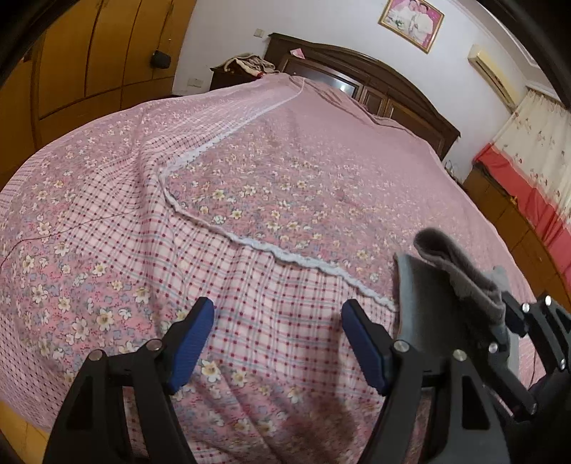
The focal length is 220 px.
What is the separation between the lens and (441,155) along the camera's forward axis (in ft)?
5.85

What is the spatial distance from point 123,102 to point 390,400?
2.31 meters

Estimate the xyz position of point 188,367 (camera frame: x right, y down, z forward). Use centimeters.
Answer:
(-3.5, 4.9, 7.3)

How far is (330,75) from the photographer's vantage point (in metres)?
1.59

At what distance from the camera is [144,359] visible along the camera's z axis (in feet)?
0.20

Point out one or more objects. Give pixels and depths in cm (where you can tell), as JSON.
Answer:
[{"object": "bedspread", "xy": [268, 303]}, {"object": "pants", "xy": [446, 286]}, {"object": "dark wooden headboard", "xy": [375, 82], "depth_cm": 155.9}]

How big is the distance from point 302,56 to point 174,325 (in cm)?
233.1

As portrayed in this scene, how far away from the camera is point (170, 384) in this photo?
2.23 inches

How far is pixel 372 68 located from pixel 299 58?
0.72 meters

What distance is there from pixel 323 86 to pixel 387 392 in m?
1.91

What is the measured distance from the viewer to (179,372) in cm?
6.5

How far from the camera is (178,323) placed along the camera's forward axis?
0.283 ft

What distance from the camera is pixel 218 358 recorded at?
10.5 centimetres

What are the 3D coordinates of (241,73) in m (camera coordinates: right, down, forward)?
(-0.297, -1.444, 1.426)

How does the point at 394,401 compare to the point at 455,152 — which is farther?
the point at 455,152

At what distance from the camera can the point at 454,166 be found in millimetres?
1871

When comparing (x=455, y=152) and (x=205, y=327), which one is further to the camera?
(x=455, y=152)

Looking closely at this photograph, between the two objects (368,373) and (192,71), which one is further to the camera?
(192,71)
